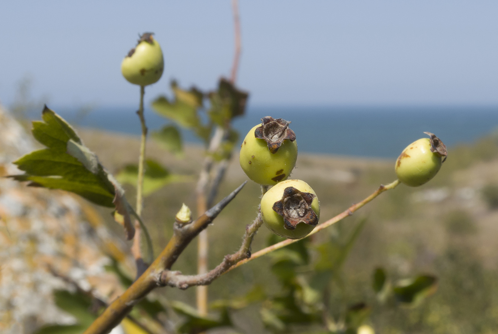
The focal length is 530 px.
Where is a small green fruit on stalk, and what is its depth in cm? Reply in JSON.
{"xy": [269, 152], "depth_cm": 9.8}
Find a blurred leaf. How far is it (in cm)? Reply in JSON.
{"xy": [70, 167], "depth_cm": 12.1}
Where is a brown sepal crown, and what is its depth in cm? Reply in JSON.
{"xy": [296, 208], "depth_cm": 9.2}
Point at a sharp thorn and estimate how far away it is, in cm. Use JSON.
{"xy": [223, 202], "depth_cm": 9.7}
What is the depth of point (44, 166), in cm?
12.1
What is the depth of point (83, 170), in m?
0.121
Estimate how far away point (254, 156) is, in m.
0.099
